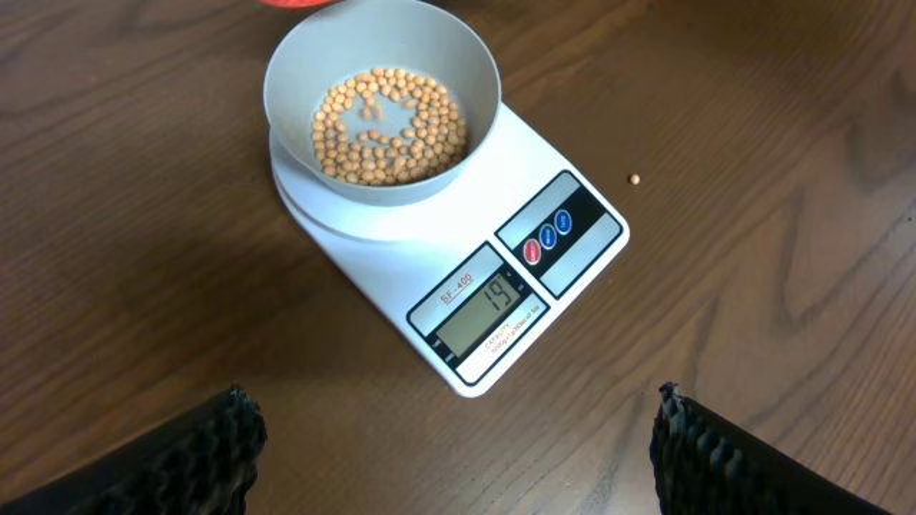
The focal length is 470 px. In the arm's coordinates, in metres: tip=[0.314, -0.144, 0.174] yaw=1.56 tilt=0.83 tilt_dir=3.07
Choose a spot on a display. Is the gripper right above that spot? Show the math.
Display: at (494, 301)
Spot straight below the gripper: (437, 431)
Gap right in the picture ≈ 0.030 m
Gap up in the picture ≈ 0.072 m
Picture right, in the arm's axes = (cos(yaw), sin(yaw)) = (cos(1.56), sin(1.56)) = (0.011, 1.000)
Picture up, in the arm's axes = (-sin(yaw), cos(yaw)) = (-1.000, 0.011)
Move = gap right × picture right + gap up × picture up = 0.030 × (0.011, 1.000) + 0.072 × (-1.000, 0.011) = (-0.072, 0.031) m
Target = tip + move = (0.314, -0.144) + (-0.072, 0.031) = (0.242, -0.113) m
Distance to move = √((-0.072)² + 0.031²) = 0.078 m
Lined up (within 0.02 m)? 0.078 ≥ 0.02, so no
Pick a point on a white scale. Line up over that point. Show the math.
White scale: at (473, 262)
Spot straight below the gripper: (437, 431)
Gap right in the picture ≈ 0.017 m
Gap up in the picture ≈ 0.094 m
Picture right, in the arm's axes = (cos(yaw), sin(yaw)) = (cos(1.56), sin(1.56)) = (0.011, 1.000)
Picture up, in the arm's axes = (-sin(yaw), cos(yaw)) = (-1.000, 0.011)
Move = gap right × picture right + gap up × picture up = 0.017 × (0.011, 1.000) + 0.094 × (-1.000, 0.011) = (-0.094, 0.018) m
Target = tip + move = (0.314, -0.144) + (-0.094, 0.018) = (0.220, -0.126) m
Distance to move = √((-0.094)² + 0.018²) = 0.096 m
Lined up before the move (within 0.02 m)? 0.096 ≥ 0.02, so no
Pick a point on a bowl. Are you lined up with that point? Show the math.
Bowl: at (364, 35)
Spot straight below the gripper: (437, 431)
Gap right in the picture ≈ -0.051 m
Gap up in the picture ≈ 0.213 m
Picture right, in the arm's axes = (cos(yaw), sin(yaw)) = (cos(1.56), sin(1.56)) = (0.011, 1.000)
Picture up, in the arm's axes = (-sin(yaw), cos(yaw)) = (-1.000, 0.011)
Move = gap right × picture right + gap up × picture up = -0.051 × (0.011, 1.000) + 0.213 × (-1.000, 0.011) = (-0.214, -0.049) m
Target = tip + move = (0.314, -0.144) + (-0.214, -0.049) = (0.100, -0.193) m
Distance to move = √((-0.214)² + (-0.049)²) = 0.220 m
Lined up (within 0.02 m)? 0.220 ≥ 0.02, so no
